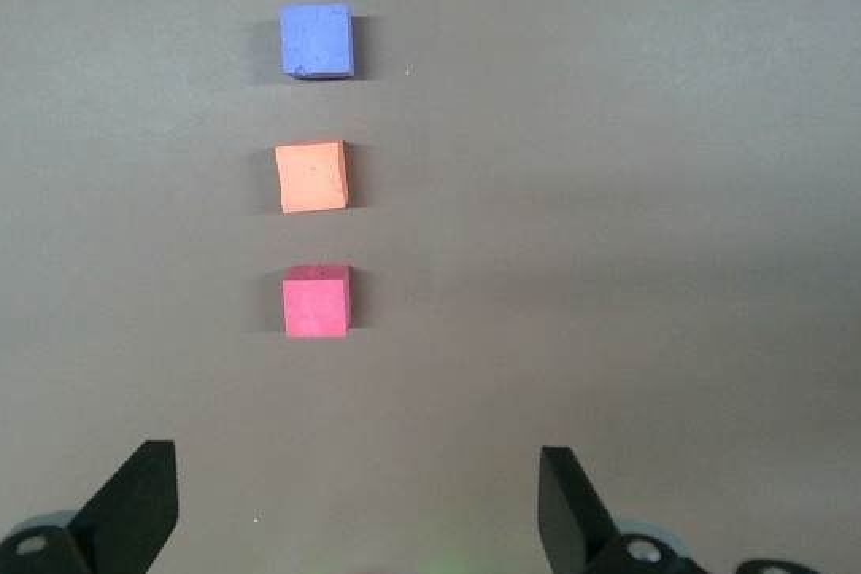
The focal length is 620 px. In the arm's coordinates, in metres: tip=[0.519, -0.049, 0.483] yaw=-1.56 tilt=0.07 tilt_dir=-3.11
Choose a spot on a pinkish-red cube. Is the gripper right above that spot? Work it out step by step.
Pinkish-red cube: pixel (316, 290)
Spot straight below the gripper: (387, 234)
Error right in the picture ≈ -0.068 m
Error up in the picture ≈ -0.045 m
Picture right, in the arm's axes = (cos(yaw), sin(yaw)) = (cos(-1.56), sin(-1.56)) = (0.011, -1.000)
Picture up, in the arm's axes = (-sin(yaw), cos(yaw)) = (1.000, 0.011)
Move = error right × picture right + error up × picture up = -0.068 × (0.011, -1.000) + (-0.045) × (1.000, 0.011) = (-0.046, 0.068) m
Target = tip + move = (0.519, -0.049) + (-0.046, 0.068) = (0.473, 0.019) m
Distance to move = √((-0.046)² + 0.068²) = 0.082 m
Lined up (within 0.02 m)? 0.082 ≥ 0.02, so no
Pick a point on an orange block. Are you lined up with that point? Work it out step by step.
Orange block: pixel (313, 169)
Spot straight below the gripper: (387, 234)
Error right in the picture ≈ -0.066 m
Error up in the picture ≈ 0.071 m
Picture right, in the arm's axes = (cos(yaw), sin(yaw)) = (cos(-1.56), sin(-1.56)) = (0.011, -1.000)
Picture up, in the arm's axes = (-sin(yaw), cos(yaw)) = (1.000, 0.011)
Move = error right × picture right + error up × picture up = -0.066 × (0.011, -1.000) + 0.071 × (1.000, 0.011) = (0.070, 0.067) m
Target = tip + move = (0.519, -0.049) + (0.070, 0.067) = (0.589, 0.018) m
Distance to move = √(0.070² + 0.067²) = 0.097 m
Lined up (within 0.02 m)? 0.097 ≥ 0.02, so no
